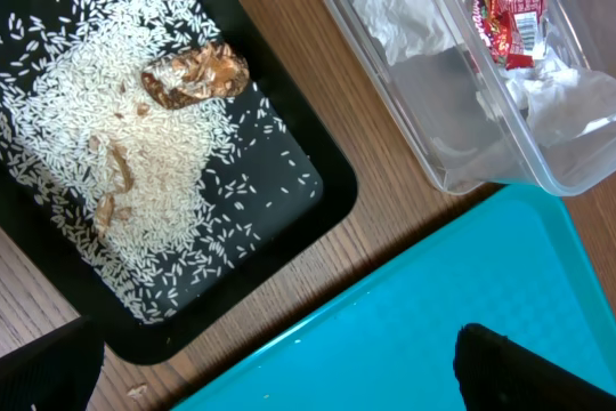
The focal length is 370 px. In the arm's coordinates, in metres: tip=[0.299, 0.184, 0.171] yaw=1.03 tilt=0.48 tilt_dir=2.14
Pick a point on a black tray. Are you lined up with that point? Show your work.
Black tray: pixel (146, 344)
Going straight down, the gripper lands at: (224, 245)
Error right in the picture ~ -0.051 m
Error up in the picture ~ -0.062 m
Picture right, in the arm's axes = (cos(yaw), sin(yaw)) = (cos(1.03), sin(1.03)) = (0.515, 0.857)
Picture up, in the arm's axes = (-sin(yaw), cos(yaw)) = (-0.857, 0.515)
Move = error right * picture right + error up * picture up = -0.051 * (0.515, 0.857) + (-0.062) * (-0.857, 0.515) = (0.027, -0.076) m
Goal = tip + move = (0.299, 0.184) + (0.027, -0.076) = (0.326, 0.108) m
Length of the move = sqrt(0.027**2 + (-0.076)**2) = 0.081 m
Lined up (within 0.02 m)? 0.081 >= 0.02, so no
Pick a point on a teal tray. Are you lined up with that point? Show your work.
Teal tray: pixel (499, 273)
Going straight down, the gripper lands at: (224, 245)
Error right in the picture ~ 0.235 m
Error up in the picture ~ -0.029 m
Picture right, in the arm's axes = (cos(yaw), sin(yaw)) = (cos(1.03), sin(1.03)) = (0.515, 0.857)
Picture up, in the arm's axes = (-sin(yaw), cos(yaw)) = (-0.857, 0.515)
Move = error right * picture right + error up * picture up = 0.235 * (0.515, 0.857) + (-0.029) * (-0.857, 0.515) = (0.146, 0.186) m
Goal = tip + move = (0.299, 0.184) + (0.146, 0.186) = (0.445, 0.370) m
Length of the move = sqrt(0.146**2 + 0.186**2) = 0.236 m
Lined up (within 0.02 m)? 0.236 >= 0.02, so no
